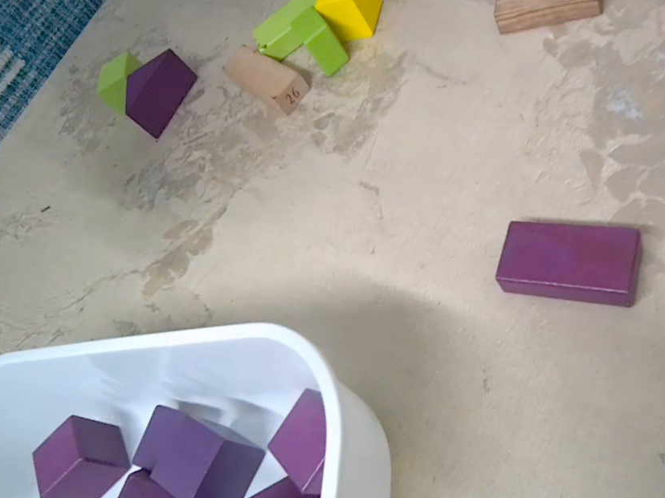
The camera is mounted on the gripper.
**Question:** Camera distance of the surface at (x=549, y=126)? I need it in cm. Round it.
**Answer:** 27 cm from the camera.

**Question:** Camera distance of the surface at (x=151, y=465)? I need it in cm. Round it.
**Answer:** 29 cm from the camera.

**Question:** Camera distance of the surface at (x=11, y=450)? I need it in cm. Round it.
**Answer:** 33 cm from the camera.

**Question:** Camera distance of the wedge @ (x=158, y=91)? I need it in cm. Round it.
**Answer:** 46 cm from the camera.

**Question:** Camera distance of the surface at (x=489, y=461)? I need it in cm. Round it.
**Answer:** 21 cm from the camera.

